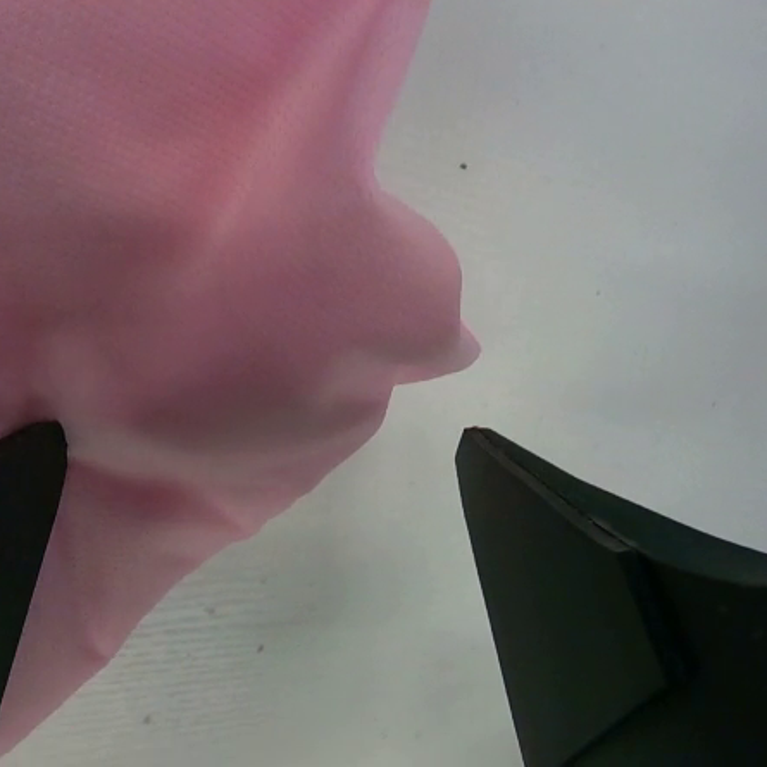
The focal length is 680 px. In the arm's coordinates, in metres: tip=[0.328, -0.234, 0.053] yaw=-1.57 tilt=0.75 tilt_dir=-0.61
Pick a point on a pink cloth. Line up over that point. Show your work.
Pink cloth: at (56, 180)
Going straight down, the gripper lands at: (223, 411)
Offset right in the image ~ -0.035 m
Offset up in the image ~ 0.056 m
Image right, in the arm's axes = (cos(yaw), sin(yaw)) = (cos(-1.57), sin(-1.57)) = (0.001, -1.000)
Image up, in the arm's axes = (-sin(yaw), cos(yaw)) = (1.000, 0.001)
Move = offset right * image right + offset up * image up = -0.035 * (0.001, -1.000) + 0.056 * (1.000, 0.001) = (0.056, 0.035) m
Goal = tip + move = (0.328, -0.234) + (0.056, 0.035) = (0.384, -0.199) m
Length of the move = sqrt(0.056**2 + 0.035**2) = 0.066 m
Lined up to begin with (within 0.02 m)? 0.066 >= 0.02, so no
